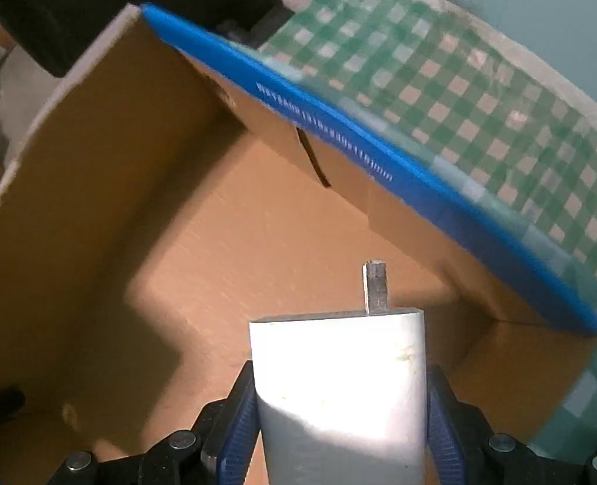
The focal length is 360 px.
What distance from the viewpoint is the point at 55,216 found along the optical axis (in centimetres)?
16.9

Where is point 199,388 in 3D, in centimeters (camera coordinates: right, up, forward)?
(-6.4, -8.9, 20.8)

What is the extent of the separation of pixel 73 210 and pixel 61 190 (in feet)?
0.060

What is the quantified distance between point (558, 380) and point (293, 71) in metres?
0.233

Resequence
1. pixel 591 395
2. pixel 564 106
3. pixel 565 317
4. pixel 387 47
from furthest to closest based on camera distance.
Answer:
pixel 387 47 → pixel 564 106 → pixel 591 395 → pixel 565 317

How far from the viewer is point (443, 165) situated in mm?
196

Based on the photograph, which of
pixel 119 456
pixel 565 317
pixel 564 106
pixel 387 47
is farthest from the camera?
pixel 387 47

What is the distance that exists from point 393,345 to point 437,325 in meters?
0.109

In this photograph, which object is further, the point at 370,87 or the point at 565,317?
the point at 370,87

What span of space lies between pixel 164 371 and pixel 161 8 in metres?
0.763

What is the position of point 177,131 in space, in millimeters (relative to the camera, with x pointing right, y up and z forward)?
(-76, 70, 211)

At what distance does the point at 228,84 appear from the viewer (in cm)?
14.7

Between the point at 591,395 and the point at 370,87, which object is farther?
the point at 370,87

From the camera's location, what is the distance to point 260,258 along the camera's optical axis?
0.697ft

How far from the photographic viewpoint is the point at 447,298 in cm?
18.6

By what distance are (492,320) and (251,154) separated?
176mm

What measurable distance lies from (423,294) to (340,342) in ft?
0.366

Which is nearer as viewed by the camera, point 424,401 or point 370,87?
point 424,401

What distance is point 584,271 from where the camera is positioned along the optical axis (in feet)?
0.556

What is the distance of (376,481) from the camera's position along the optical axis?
8.6 centimetres

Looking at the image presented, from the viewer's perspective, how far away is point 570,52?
40.1cm

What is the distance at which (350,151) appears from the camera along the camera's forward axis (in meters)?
0.114

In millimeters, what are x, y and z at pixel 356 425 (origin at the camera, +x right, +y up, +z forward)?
(15, -50, 90)
